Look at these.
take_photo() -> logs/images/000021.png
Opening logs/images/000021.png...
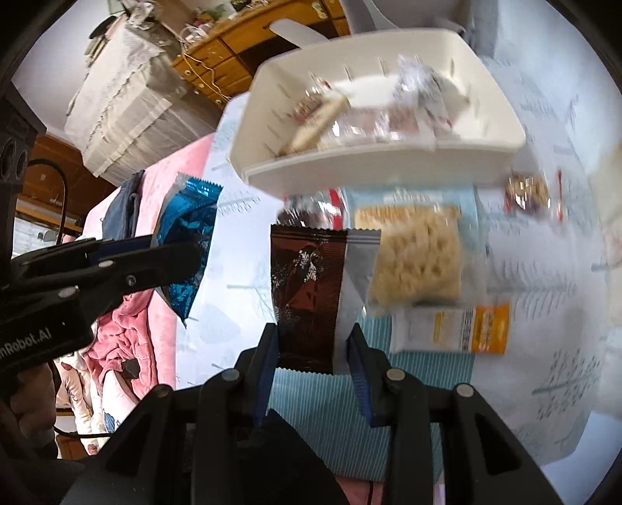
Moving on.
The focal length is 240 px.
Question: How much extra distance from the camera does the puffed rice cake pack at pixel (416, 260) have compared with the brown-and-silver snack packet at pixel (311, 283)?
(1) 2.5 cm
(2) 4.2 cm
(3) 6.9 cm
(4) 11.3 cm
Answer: (3)

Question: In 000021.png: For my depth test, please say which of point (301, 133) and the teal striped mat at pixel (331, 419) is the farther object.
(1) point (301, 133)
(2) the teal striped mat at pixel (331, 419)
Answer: (1)

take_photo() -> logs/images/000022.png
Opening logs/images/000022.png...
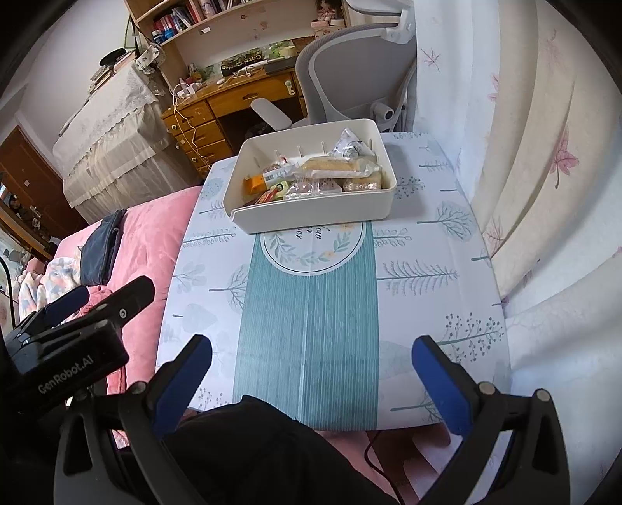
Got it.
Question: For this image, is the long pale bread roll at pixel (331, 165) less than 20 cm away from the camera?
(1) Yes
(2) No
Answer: (2)

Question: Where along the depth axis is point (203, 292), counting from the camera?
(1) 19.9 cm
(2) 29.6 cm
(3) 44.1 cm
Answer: (3)

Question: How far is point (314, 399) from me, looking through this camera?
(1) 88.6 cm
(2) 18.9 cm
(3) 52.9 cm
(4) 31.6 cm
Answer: (4)

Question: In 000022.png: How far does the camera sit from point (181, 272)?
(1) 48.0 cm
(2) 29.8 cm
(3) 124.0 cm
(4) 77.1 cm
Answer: (1)

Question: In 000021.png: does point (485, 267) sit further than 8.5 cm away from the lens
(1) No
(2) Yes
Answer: (2)

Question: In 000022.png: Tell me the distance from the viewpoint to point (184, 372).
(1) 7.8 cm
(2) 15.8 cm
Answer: (1)

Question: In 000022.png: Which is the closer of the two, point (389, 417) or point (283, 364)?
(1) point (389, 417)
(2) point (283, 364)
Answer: (1)

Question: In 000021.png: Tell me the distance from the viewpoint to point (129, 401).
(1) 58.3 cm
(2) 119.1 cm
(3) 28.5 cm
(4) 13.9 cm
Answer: (1)

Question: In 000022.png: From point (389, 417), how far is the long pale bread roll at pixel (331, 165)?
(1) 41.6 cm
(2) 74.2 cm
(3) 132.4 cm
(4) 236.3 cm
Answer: (1)

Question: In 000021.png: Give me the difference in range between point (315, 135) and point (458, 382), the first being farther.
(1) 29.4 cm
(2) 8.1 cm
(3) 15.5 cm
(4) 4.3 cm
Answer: (2)

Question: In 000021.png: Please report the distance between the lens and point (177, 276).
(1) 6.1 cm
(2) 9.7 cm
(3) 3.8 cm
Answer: (2)

